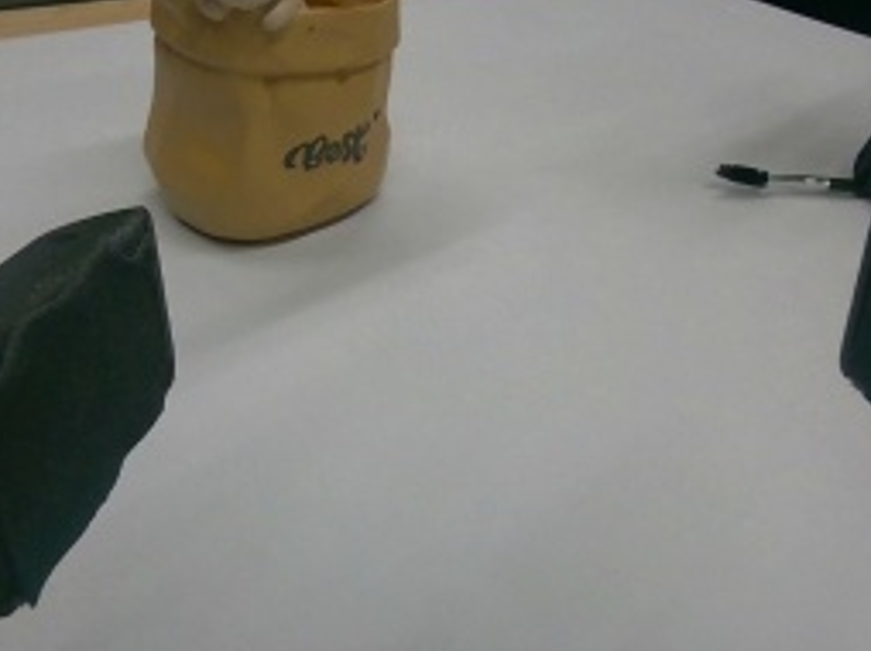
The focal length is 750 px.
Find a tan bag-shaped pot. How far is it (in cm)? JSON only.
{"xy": [265, 138], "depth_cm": 22.7}
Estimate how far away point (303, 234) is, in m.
0.26
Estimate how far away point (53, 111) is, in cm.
31.1
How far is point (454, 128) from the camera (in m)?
0.35
